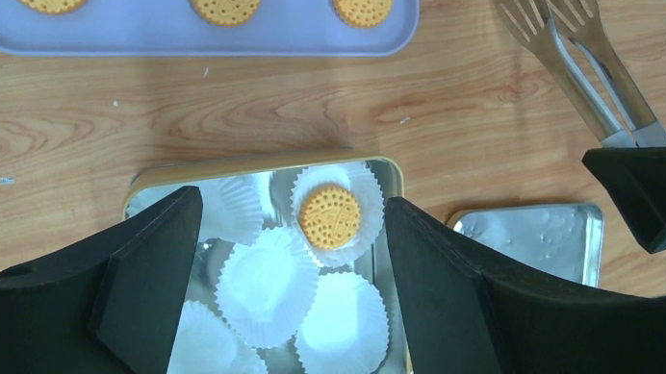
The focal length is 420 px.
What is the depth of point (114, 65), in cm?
27.5
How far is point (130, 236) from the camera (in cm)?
9.6
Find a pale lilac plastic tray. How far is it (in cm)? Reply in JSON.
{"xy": [137, 18], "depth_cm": 27.4}
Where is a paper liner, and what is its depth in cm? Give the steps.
Pixel: (269, 272)
Edge pixels: (239, 335), (295, 235)
Size in pixels = √((295 - 239)² + (335 - 235)²) = 115 px
Real size ≈ 8.1 cm
Distance from the camera = focal length × real size / size in pixels = 420 × 8.1 / 115 = 29.6 cm
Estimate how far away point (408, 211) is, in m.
0.12
